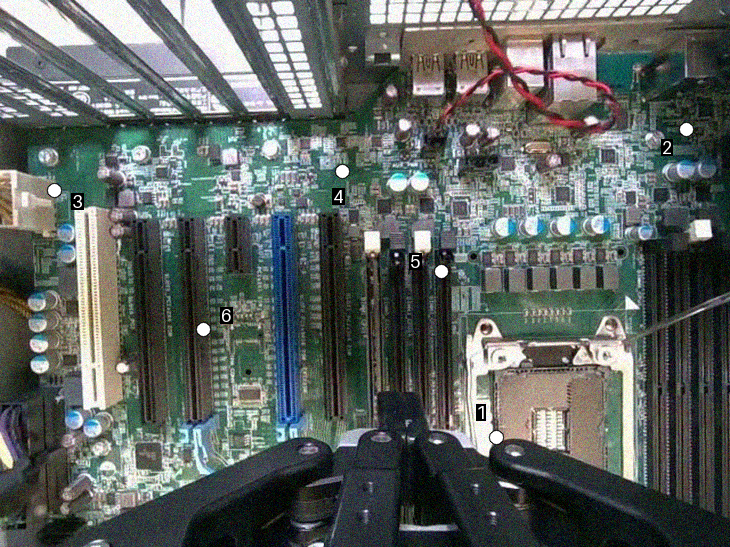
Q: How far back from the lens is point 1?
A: Roughly 201 millimeters from the viewpoint.
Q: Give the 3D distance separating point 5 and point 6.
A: Straight line: 109 millimeters.
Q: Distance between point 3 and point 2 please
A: approx 284 millimeters
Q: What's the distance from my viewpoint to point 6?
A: About 200 millimeters from the camera.
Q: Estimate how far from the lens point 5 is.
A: Depth: 196 millimeters.
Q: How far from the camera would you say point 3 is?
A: It's about 199 millimeters away.
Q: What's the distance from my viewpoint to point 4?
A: It's roughly 200 millimeters from the lens.
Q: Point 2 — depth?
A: It's about 199 millimeters away.
